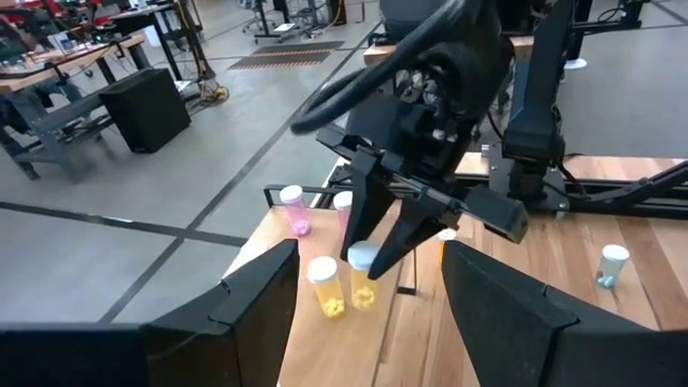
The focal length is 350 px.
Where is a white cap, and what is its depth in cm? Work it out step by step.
Location: (361, 253)
Opposite edges: (354, 267), (368, 240)
Apparent size = sqrt((368 - 354)**2 + (267 - 240)**2) = 30 px
Physical size ~ 2.4 cm
Distance from the camera = focal length * physical size / apparent size = 350 * 2.4 / 30 = 28.0 cm
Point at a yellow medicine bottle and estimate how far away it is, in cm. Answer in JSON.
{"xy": [324, 278], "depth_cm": 29.9}
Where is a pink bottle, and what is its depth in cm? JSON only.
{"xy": [292, 192], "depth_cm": 40.4}
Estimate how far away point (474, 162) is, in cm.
72.8
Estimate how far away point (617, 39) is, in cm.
336.2
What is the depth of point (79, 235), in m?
2.160
